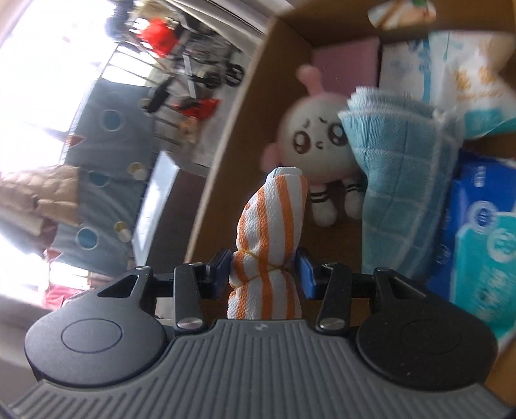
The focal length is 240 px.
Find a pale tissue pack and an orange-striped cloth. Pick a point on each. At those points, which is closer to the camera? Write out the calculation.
Pale tissue pack: at (450, 70), depth ≈ 15.2 cm
Orange-striped cloth: at (271, 220), depth ≈ 12.3 cm
Depths: 12.3 < 15.2
Closer to the camera: orange-striped cloth
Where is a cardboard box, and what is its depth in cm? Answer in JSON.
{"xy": [269, 89], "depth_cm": 25.6}
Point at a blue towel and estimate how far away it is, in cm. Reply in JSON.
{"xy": [405, 144], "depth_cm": 14.7}
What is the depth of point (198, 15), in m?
1.091
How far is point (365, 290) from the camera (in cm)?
7.8
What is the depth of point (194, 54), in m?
1.348
